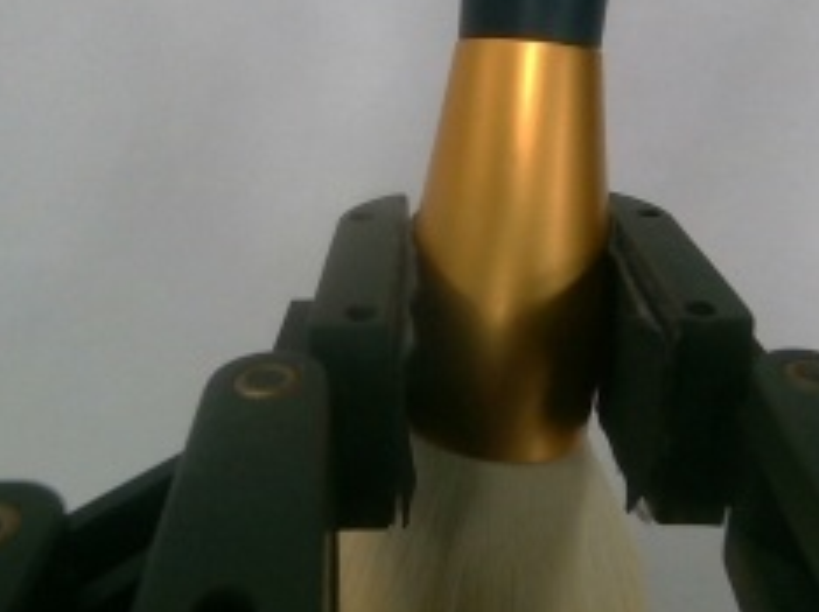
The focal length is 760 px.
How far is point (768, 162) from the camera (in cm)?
16.4
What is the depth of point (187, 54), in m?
0.147
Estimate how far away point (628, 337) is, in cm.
7.4
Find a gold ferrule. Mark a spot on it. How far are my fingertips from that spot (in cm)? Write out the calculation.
Where the fingertips would meet: at (497, 254), depth ≈ 11.2 cm
Gold ferrule: at (512, 215), depth ≈ 7.4 cm
Ahead = object depth - fingertip depth = 7.4 - 11.2 = -3.8 cm
Right of the fingertips ≈ -0.2 cm
Down from the fingertips ≈ -0.6 cm
Straight-line distance = √(ahead² + right² + down²) = √((-3.8)² + (-0.2)² + (-0.6)²) = 3.9 cm
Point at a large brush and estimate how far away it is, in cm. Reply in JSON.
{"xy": [526, 106], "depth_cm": 7.4}
